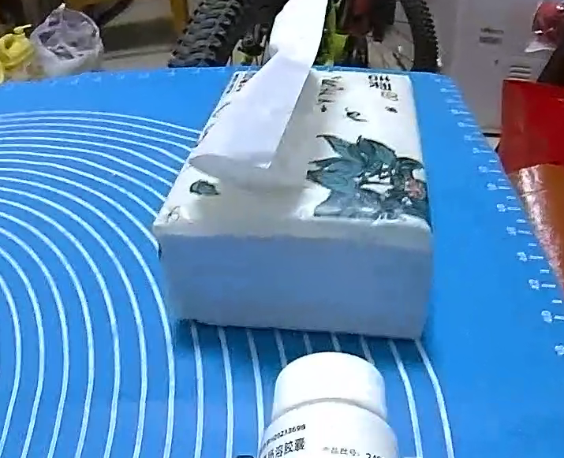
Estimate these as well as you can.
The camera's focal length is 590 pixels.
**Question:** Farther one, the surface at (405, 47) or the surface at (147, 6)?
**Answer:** The surface at (147, 6).

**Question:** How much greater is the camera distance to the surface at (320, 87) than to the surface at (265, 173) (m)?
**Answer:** Roughly 0.062m.

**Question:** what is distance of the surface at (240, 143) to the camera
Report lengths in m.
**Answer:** Roughly 0.176m.

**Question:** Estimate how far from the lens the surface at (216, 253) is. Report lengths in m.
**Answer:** Roughly 0.193m.

